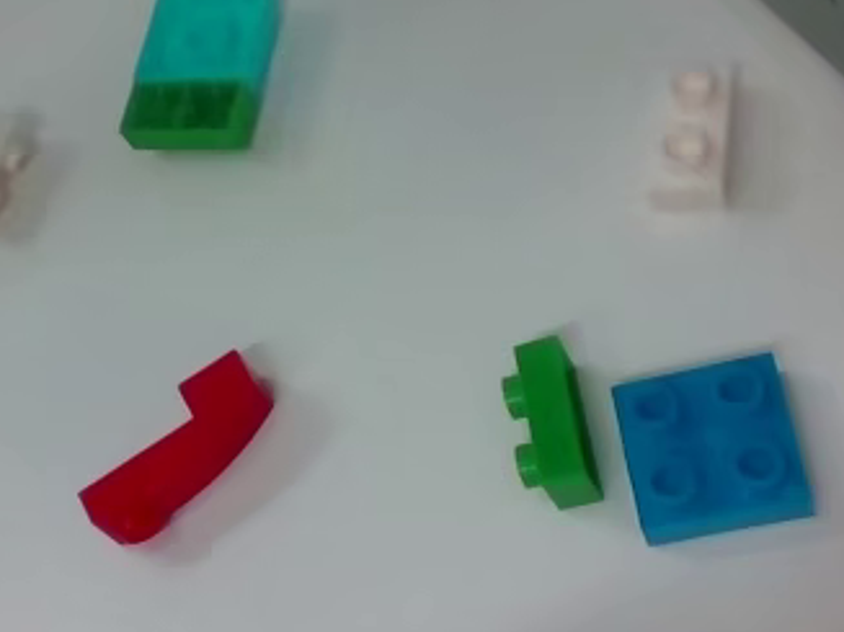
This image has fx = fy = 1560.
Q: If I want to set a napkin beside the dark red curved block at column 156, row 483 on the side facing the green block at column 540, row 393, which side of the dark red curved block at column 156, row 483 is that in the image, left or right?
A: right
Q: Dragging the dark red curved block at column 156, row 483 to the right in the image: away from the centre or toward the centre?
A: toward the centre
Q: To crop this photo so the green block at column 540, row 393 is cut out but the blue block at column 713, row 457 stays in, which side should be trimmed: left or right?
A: left
